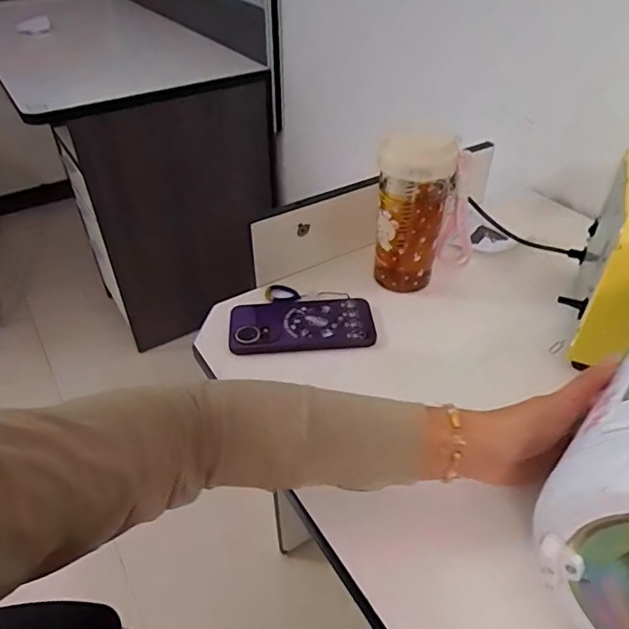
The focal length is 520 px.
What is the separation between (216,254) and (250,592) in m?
1.288

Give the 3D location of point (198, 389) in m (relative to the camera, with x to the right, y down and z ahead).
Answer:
(-0.082, 0.053, 0.363)

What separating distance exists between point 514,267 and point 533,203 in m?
0.203

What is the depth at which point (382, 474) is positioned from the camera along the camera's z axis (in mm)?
381

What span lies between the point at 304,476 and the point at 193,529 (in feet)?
3.175

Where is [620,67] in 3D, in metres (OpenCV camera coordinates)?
(0.375, -0.302, 0.648)

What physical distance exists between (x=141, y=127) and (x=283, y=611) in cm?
129.4

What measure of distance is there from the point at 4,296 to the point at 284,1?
126.7 centimetres

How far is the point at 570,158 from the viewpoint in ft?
2.361

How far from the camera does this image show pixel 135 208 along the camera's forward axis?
1.826 meters

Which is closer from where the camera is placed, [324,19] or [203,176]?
[324,19]

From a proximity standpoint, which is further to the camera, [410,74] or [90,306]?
[90,306]

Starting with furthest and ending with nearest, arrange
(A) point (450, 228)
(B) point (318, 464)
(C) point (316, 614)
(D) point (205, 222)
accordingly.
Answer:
(D) point (205, 222) > (C) point (316, 614) > (A) point (450, 228) > (B) point (318, 464)

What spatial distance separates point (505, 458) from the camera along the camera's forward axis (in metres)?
0.372

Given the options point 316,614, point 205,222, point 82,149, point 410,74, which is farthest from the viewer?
point 205,222

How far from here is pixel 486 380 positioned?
563 millimetres

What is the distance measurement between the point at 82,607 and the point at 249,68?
121.1cm

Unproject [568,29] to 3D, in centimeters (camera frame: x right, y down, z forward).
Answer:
(37.7, -42.3, 78.6)

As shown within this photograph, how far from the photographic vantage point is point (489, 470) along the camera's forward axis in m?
0.376

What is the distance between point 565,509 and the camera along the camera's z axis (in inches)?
11.26

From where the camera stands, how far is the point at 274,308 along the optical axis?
0.611 m

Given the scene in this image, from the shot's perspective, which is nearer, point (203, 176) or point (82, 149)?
point (82, 149)

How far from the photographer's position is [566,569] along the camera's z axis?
0.301 metres
